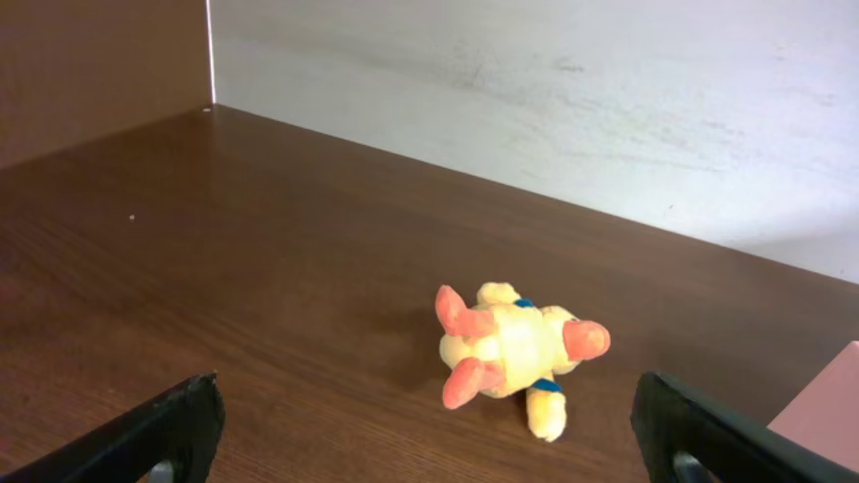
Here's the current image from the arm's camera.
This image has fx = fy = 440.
Is the duck at column 510, row 352 left or right of the gripper, and by how much in cm? Positive means right.
Answer: 5.2
tcp to the duck at column 510, row 352 along the approach axis, how far
Measure in cm.
Answer: 15.3
